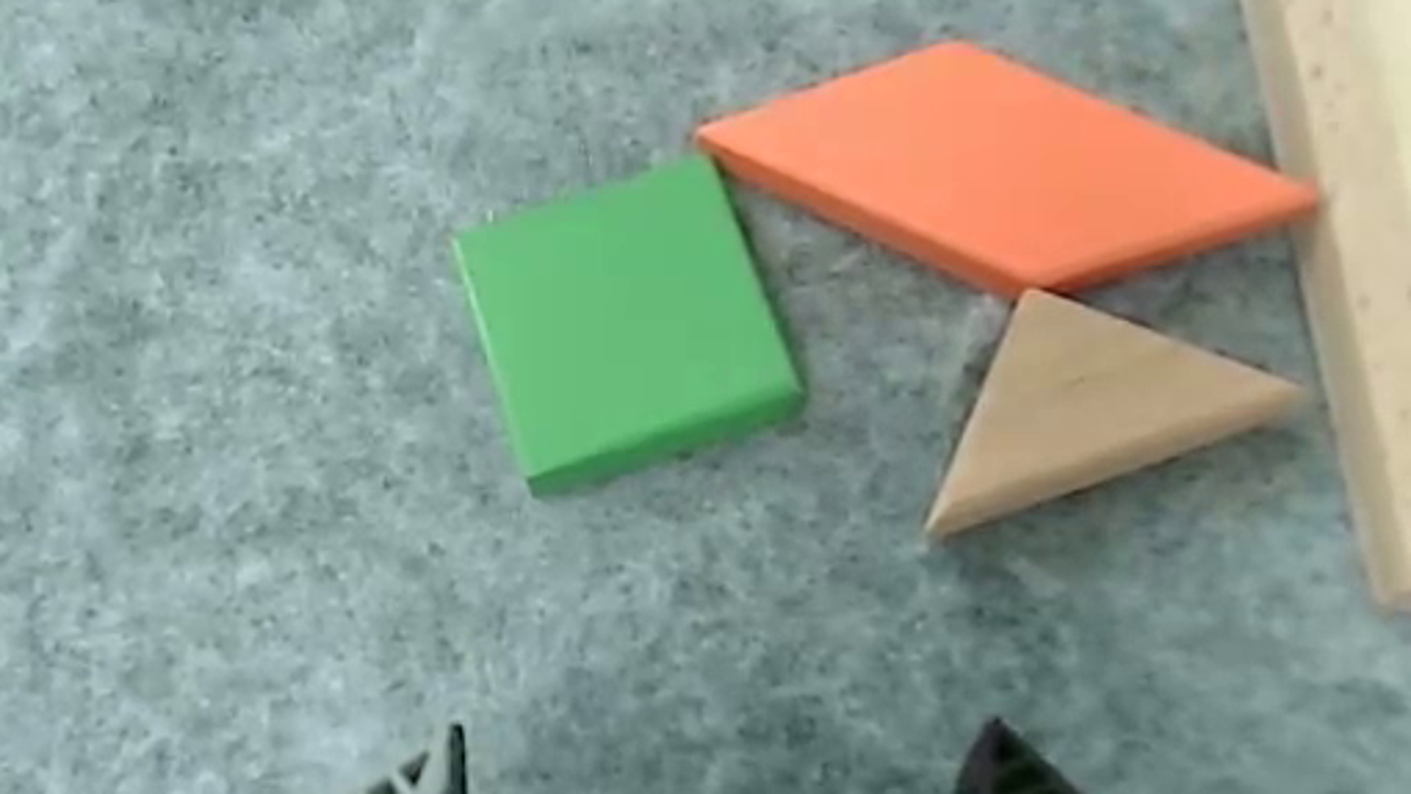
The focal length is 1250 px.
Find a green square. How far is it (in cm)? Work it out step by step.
Location: (629, 319)
Endpoints: (490, 367), (762, 280)
Size in the image = sqrt((762 - 490)^2 + (367 - 280)^2) = 286 px
Actual size: about 3.2 cm
Depth = focal length * actual size / size in the image = 1250 * 3.2 / 286 = 14.0 cm
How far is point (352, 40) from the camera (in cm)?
16.1
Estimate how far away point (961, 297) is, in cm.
14.7
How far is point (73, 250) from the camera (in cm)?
15.7
